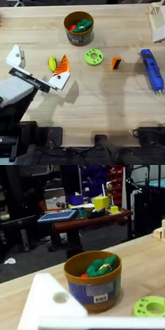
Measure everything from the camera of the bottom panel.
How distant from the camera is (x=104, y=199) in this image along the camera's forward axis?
68.25 inches

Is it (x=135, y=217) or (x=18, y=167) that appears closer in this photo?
(x=135, y=217)

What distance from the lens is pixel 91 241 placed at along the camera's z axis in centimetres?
327.7

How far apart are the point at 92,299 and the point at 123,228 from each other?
3369mm

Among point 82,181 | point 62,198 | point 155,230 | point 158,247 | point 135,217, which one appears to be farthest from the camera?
point 82,181

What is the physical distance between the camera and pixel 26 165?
11.594 ft

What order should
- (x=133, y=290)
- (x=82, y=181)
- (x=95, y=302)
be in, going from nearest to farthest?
1. (x=95, y=302)
2. (x=133, y=290)
3. (x=82, y=181)

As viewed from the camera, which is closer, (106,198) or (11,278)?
(106,198)

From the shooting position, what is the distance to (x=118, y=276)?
44.0 cm

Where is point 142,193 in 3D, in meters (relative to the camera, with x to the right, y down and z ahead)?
(0.698, -0.627, 2.304)

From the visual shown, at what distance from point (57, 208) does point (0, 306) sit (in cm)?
171.3

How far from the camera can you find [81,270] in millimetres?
536

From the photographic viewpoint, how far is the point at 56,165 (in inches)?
144.33

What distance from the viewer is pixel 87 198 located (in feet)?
7.993

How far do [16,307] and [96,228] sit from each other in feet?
11.351

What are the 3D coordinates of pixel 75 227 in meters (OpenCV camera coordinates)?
(-0.054, -0.164, 1.591)

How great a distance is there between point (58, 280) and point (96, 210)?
1113 millimetres

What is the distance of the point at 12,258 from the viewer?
3.150m

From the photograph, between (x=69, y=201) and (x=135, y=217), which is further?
(x=135, y=217)

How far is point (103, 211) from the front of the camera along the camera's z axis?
5.400 feet

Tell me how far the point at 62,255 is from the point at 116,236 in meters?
1.003

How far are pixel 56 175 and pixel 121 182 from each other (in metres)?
1.354

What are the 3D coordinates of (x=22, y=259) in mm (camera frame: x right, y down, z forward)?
(-923, 179, 3062)
